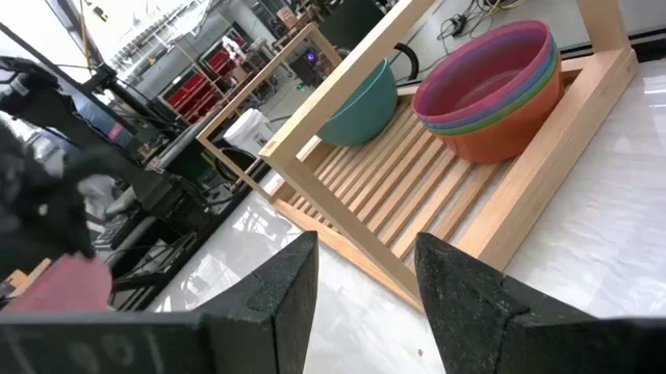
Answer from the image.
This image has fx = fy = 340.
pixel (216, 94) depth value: 530.7 cm
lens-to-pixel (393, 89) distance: 45.9 cm
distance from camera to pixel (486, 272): 7.5 cm
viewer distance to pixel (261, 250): 48.8 cm
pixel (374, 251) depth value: 17.3 cm
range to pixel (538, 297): 6.4 cm
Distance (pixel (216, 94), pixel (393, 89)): 541.9 cm
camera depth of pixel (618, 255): 18.4 cm
